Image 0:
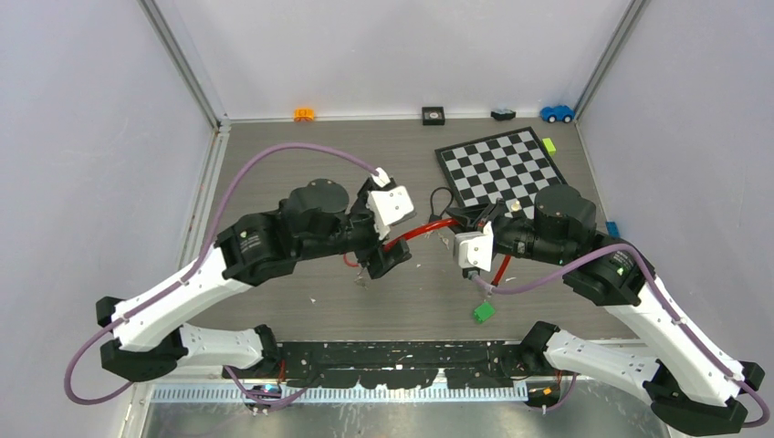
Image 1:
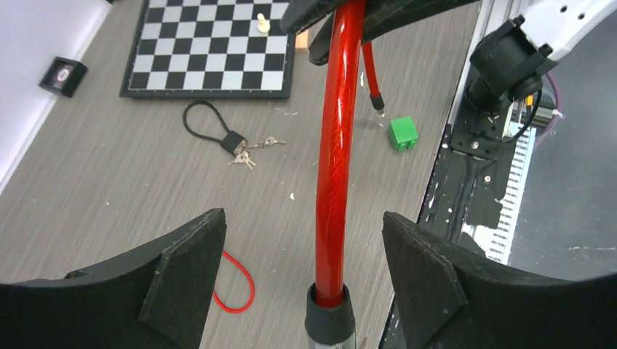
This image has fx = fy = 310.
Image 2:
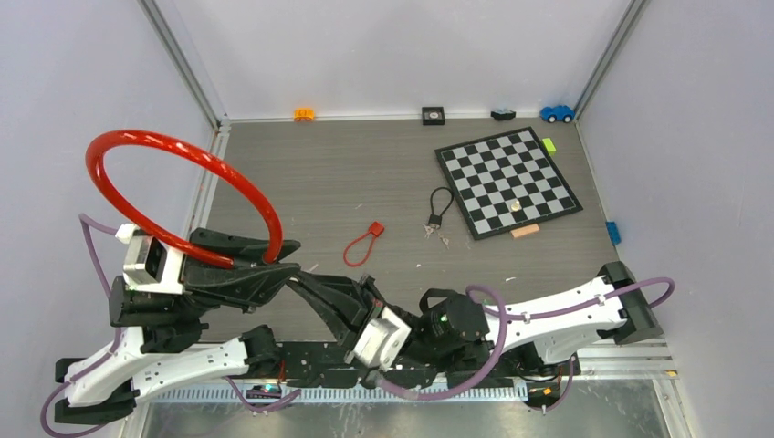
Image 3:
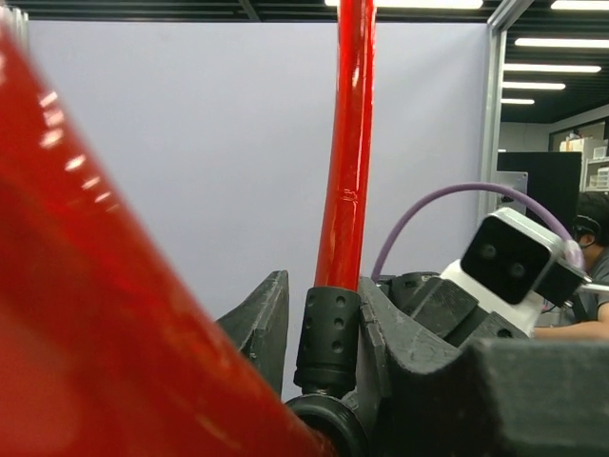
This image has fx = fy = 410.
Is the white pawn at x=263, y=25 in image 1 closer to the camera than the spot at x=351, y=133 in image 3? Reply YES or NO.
NO.
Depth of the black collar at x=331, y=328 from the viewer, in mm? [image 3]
116mm.
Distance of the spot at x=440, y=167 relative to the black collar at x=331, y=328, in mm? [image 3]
778mm.
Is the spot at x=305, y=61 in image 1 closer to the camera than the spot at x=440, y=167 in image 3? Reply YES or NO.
YES.
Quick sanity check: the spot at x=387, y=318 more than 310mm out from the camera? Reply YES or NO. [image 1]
YES.
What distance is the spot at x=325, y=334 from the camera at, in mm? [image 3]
115mm.
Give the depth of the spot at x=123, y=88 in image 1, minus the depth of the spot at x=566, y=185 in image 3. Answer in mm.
-273mm.
